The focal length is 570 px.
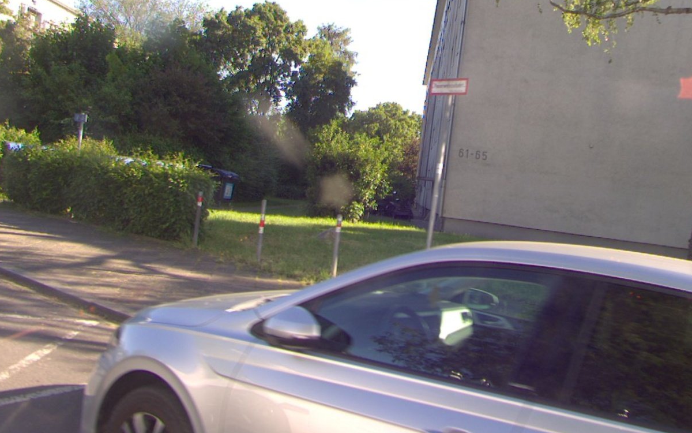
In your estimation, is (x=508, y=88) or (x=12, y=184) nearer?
(x=12, y=184)

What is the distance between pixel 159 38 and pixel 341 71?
93.6ft

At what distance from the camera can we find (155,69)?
2275 cm

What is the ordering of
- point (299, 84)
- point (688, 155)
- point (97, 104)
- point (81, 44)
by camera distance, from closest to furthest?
point (688, 155)
point (97, 104)
point (81, 44)
point (299, 84)

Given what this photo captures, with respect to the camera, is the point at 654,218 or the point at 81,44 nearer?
the point at 654,218

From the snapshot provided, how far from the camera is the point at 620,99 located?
19435 millimetres

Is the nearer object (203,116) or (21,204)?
(21,204)

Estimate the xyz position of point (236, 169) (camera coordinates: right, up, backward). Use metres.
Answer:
(-4.71, 1.99, -25.34)

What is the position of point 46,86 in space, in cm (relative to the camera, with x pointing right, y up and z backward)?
(-1112, 469, -2243)

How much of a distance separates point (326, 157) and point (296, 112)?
26.7m

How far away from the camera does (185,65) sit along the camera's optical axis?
78.5 feet

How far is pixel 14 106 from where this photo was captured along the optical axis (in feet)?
79.9

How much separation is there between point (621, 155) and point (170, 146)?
16.7 meters

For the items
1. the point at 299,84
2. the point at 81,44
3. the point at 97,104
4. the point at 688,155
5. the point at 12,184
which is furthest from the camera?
the point at 299,84

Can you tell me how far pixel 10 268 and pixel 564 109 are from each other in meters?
17.6

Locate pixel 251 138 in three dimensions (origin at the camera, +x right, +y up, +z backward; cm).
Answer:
(-468, 381, -2915)

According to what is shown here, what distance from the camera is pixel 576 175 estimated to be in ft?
64.6

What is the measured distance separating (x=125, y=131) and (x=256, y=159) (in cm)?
796

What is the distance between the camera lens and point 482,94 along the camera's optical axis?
785 inches

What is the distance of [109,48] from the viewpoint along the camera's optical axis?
83.5ft

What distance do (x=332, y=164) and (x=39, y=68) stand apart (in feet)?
42.6

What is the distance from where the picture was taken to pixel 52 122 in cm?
2156

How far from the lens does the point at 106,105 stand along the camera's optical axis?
2205 cm
